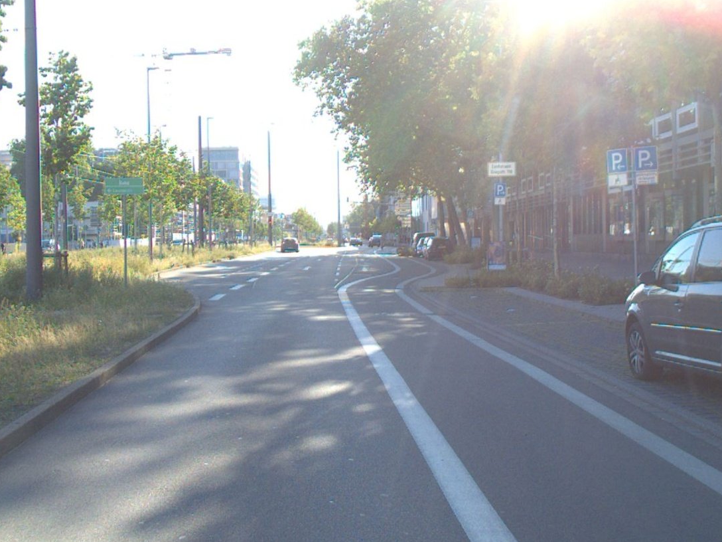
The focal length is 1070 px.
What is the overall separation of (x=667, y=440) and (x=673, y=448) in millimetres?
248

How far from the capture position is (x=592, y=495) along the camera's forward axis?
667cm

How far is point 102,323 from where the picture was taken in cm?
1727

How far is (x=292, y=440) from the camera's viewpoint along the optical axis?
8270 millimetres

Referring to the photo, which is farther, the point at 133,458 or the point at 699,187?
the point at 699,187

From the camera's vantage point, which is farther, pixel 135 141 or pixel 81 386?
pixel 135 141

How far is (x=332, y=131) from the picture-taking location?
52317 millimetres

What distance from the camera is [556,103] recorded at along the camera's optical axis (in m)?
28.8

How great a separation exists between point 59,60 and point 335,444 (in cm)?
2039

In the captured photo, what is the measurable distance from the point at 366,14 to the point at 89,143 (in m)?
28.8

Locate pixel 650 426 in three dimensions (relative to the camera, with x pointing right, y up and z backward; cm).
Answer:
(243, -125, -919)

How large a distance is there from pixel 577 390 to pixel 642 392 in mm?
669

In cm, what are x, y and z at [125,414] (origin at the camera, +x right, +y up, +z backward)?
(-207, -120, -937)

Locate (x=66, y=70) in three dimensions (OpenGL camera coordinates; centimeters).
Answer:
(-724, 470, -2597)

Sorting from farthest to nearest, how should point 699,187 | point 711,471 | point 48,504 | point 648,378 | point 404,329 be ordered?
1. point 699,187
2. point 404,329
3. point 648,378
4. point 711,471
5. point 48,504

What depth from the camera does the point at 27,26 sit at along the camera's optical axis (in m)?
23.1

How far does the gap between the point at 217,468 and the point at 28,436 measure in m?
1.75

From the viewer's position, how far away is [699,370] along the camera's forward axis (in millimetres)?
10560

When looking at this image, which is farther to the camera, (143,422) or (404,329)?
(404,329)

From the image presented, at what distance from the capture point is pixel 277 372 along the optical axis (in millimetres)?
12559

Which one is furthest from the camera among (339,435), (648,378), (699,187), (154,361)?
(699,187)

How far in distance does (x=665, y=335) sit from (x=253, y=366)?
484 cm

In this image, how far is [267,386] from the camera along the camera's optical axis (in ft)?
37.3
